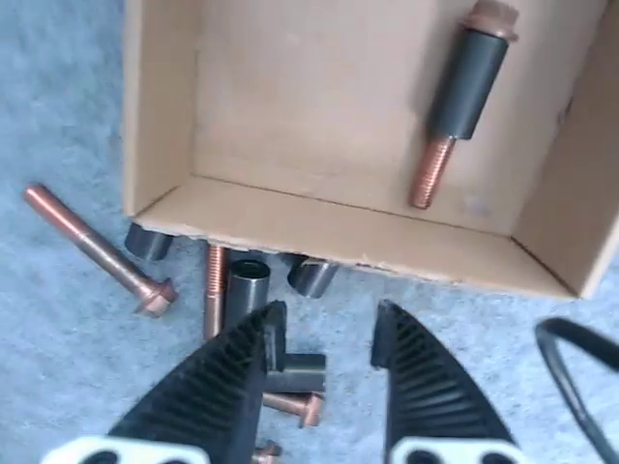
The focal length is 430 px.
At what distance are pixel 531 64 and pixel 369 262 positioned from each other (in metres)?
0.10

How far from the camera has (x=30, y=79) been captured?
0.17 meters

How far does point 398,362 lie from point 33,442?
0.797ft

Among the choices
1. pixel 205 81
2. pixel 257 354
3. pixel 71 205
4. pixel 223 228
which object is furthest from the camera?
pixel 71 205

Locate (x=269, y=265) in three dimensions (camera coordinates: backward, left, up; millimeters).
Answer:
(-198, 23, -15)

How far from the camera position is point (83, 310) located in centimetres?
20.9

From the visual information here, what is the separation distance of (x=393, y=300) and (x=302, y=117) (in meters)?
0.09

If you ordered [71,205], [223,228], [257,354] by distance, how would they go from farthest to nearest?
[71,205]
[223,228]
[257,354]

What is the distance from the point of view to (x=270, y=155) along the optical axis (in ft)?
0.57

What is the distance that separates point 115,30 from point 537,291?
176 mm

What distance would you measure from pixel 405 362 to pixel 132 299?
150 mm

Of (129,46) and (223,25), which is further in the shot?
(223,25)

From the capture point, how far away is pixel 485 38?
0.465ft

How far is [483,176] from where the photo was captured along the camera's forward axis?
17.7 centimetres

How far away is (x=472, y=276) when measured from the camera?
14.4 centimetres

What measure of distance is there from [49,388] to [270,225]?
169 mm

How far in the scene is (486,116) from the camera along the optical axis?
0.17m

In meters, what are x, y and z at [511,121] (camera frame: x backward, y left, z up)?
(-0.169, -0.073, 0.043)

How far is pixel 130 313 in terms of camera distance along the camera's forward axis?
209 mm

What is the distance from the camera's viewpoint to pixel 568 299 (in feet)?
0.47

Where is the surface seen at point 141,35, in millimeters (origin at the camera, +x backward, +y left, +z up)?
(-115, 47, 52)

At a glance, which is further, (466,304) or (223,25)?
(466,304)

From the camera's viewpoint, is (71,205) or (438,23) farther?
(71,205)
